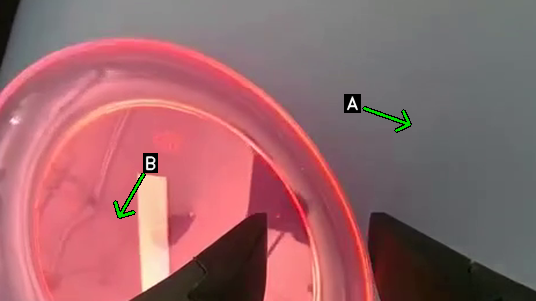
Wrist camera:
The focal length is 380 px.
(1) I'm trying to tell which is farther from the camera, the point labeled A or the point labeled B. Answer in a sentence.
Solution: Out of the point labeled A and the point labeled B, the one further from the camera is the point labeled B.
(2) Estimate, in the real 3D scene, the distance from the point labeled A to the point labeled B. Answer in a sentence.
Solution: The real-world distance between the point labeled A and the point labeled B is approximately 10.0 centimeters.
